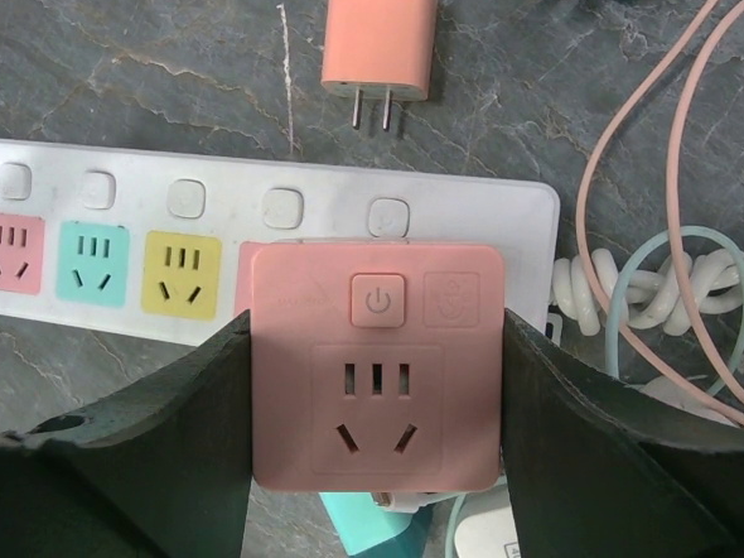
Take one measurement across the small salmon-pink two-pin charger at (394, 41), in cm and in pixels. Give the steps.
Actual span ≈ 4.2 cm
Endpoints: (326, 36), (432, 44)
Span in pixels = √((432 - 326)² + (44 - 36)²) = 106 px
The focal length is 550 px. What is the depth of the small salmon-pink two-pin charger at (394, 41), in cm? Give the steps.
Distance from the camera = focal length · actual span / span in pixels = 550 · 4.2 / 106 = 21.8 cm
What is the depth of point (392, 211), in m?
0.204
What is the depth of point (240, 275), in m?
0.216
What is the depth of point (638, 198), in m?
0.215
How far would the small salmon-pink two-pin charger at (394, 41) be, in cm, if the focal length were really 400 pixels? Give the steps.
Distance from the camera = focal length · actual span / span in pixels = 400 · 4.2 / 106 = 15.8 cm
